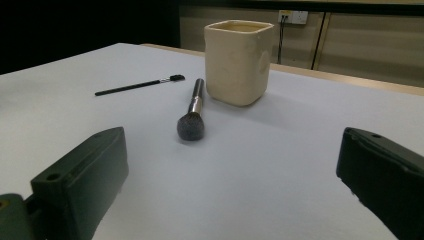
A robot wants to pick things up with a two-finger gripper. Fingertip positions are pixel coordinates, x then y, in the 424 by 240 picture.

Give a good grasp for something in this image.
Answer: [[168, 133], [212, 129]]

